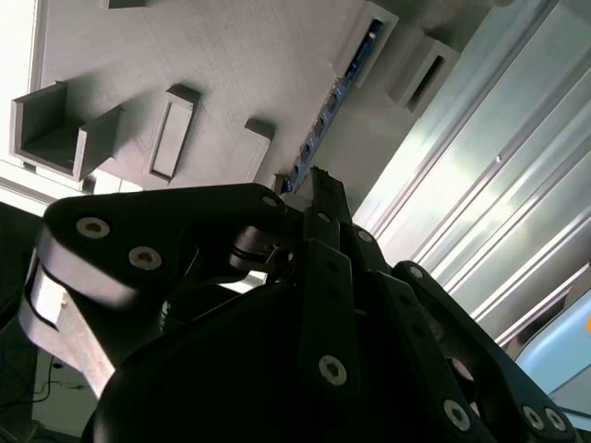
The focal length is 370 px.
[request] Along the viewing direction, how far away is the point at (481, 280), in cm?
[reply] roughly 28.6 centimeters
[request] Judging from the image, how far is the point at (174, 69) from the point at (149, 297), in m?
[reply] roughly 0.170 meters
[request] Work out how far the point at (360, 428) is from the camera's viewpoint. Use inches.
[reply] roughly 2.5 inches
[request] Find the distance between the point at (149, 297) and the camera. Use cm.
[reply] roughly 7.2 centimeters
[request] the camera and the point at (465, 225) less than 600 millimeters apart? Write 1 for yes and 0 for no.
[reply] 1
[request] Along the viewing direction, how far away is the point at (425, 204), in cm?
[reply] roughly 25.2 centimeters
